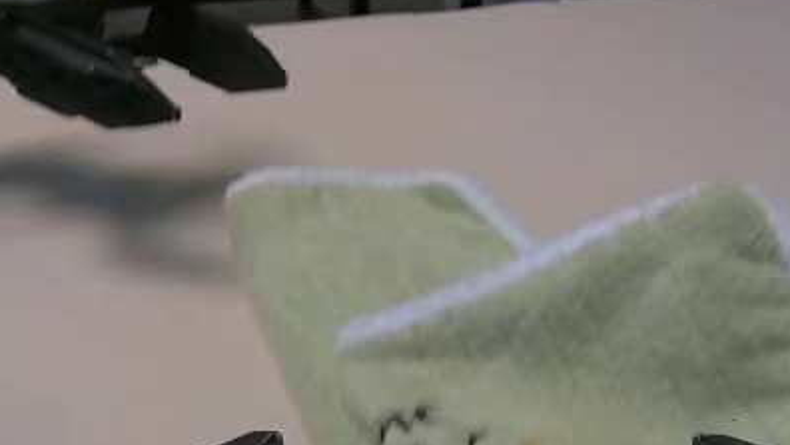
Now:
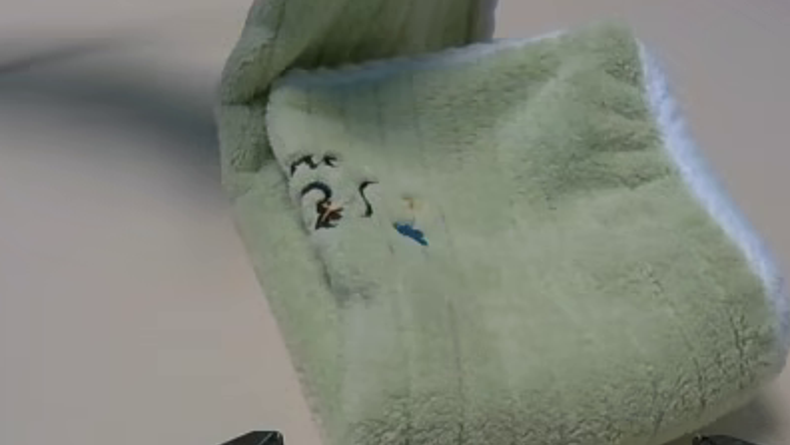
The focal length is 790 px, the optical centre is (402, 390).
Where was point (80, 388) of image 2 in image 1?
out of view
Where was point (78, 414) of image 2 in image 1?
out of view
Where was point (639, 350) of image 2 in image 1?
out of view
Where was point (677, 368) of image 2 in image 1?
out of view
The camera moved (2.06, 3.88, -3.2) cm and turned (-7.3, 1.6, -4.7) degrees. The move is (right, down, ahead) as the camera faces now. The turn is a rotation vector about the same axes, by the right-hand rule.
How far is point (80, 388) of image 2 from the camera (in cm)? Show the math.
In image 1: out of view, so can't triangulate
Depth by eye ≈ 19.8 cm
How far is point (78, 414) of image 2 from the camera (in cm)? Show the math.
In image 1: out of view, so can't triangulate
Depth by eye ≈ 19.2 cm
